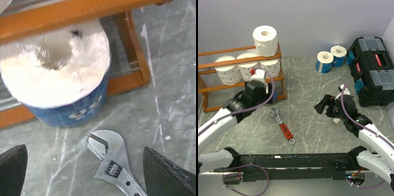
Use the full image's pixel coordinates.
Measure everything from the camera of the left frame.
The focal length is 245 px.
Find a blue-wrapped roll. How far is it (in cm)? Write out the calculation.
Position in the image: (53, 70)
Opposite edges: (9, 93), (109, 65)
Span in pixels = √((109 − 9)² + (93 − 65)²) = 104 px
True span ≈ 9.5 cm
Depth = focal length × true span / span in pixels = 245 × 9.5 / 104 = 22.4 cm
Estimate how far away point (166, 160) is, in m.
0.119
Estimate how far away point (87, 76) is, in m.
0.223
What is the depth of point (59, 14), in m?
0.199
